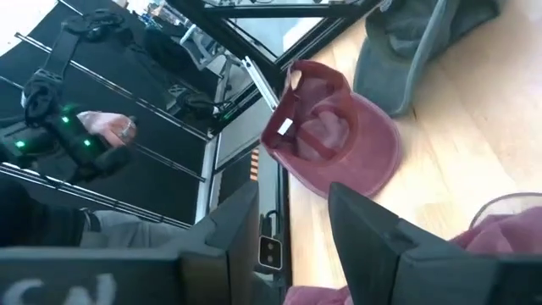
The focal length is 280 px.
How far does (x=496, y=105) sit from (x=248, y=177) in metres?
2.17

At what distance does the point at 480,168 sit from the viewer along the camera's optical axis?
0.914 ft

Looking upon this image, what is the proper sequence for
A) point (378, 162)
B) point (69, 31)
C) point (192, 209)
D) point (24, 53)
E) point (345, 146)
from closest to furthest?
1. point (378, 162)
2. point (345, 146)
3. point (69, 31)
4. point (24, 53)
5. point (192, 209)

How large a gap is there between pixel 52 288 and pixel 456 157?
35.4cm

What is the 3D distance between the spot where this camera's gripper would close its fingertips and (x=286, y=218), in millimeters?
363

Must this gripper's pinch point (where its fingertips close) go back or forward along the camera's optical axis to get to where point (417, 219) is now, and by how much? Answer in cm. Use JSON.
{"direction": "forward", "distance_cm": 19.4}

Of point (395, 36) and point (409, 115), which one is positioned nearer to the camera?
point (409, 115)

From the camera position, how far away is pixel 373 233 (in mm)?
70

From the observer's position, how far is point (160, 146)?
2.77 m

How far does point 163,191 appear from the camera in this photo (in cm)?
256.5

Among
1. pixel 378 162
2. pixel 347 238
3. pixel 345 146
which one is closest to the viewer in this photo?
pixel 347 238

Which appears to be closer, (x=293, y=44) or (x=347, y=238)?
(x=347, y=238)

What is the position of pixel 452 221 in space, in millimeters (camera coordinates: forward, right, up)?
(276, 185, -72)

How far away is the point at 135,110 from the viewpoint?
272.2cm

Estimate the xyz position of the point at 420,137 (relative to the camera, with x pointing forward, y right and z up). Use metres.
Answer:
(0.344, 0.189, 0.017)

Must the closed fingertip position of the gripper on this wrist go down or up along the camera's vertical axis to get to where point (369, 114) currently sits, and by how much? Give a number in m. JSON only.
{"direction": "up", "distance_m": 0.069}

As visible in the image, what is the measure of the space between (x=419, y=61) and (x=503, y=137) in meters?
0.11

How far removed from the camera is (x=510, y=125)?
27.6 centimetres

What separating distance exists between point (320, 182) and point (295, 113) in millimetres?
169

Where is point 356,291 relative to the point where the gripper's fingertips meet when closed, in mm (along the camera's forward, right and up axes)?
(-27, 16, -24)

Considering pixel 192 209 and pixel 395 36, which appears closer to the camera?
pixel 395 36

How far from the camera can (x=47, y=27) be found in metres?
2.32

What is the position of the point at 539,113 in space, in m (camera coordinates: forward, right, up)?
(0.262, 0.260, 0.036)

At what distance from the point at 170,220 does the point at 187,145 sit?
90.2 cm

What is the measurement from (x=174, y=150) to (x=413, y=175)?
9.253ft

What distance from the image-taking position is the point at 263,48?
0.68 m

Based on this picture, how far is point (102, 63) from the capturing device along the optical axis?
105.91 inches
